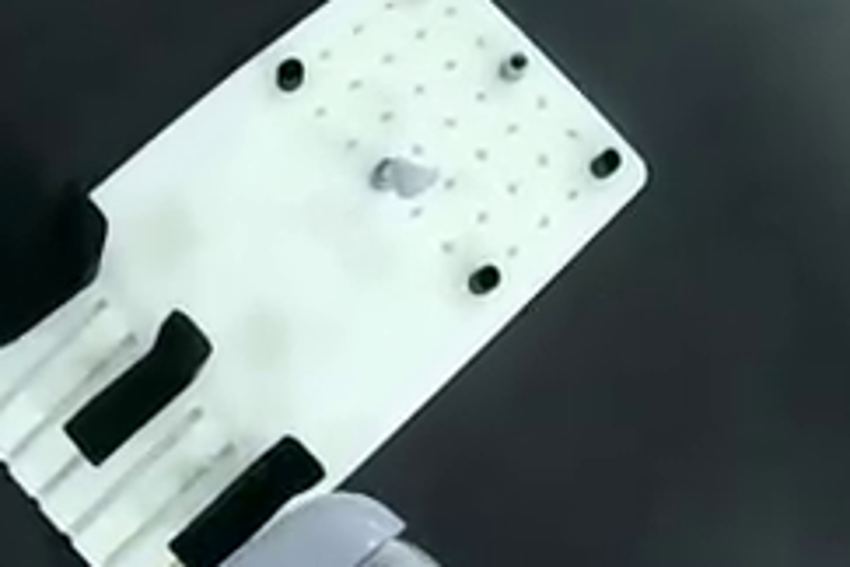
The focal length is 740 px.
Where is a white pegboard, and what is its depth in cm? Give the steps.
Position in the image: (334, 285)
Edge pixels: (161, 135), (413, 412)
Size in pixels = sqrt((413 - 161)^2 + (412 - 135)^2) = 374 px
Actual size: about 15.8 cm
Distance = focal length * actual size / size in pixels = 740 * 15.8 / 374 = 31.3 cm
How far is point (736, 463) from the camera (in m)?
0.34
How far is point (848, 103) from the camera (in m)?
0.37
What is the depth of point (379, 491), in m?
0.30
